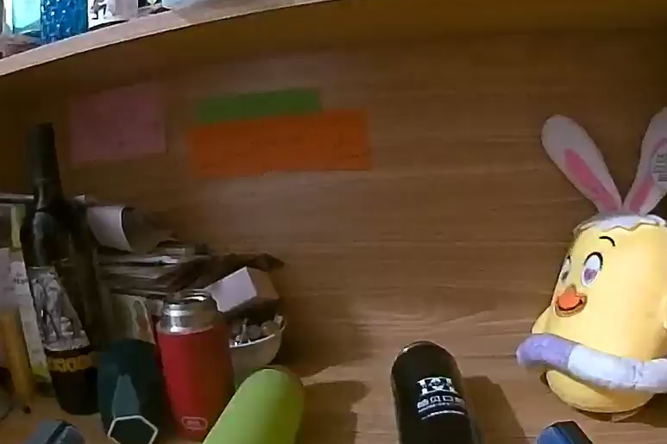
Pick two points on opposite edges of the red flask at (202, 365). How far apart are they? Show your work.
Actual size: about 5.8 cm
Edge pixels: (163, 372), (229, 361)
Size in pixels = sqrt((229 - 163)^2 + (372 - 361)^2) = 67 px
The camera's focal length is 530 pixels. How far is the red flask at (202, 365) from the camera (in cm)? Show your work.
Depth = focal length * actual size / size in pixels = 530 * 5.8 / 67 = 45.9 cm
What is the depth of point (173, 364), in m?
0.437
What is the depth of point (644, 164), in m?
0.416
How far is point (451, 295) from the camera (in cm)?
56.6
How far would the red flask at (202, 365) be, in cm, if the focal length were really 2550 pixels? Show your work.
Depth = focal length * actual size / size in pixels = 2550 * 5.8 / 67 = 220.7 cm
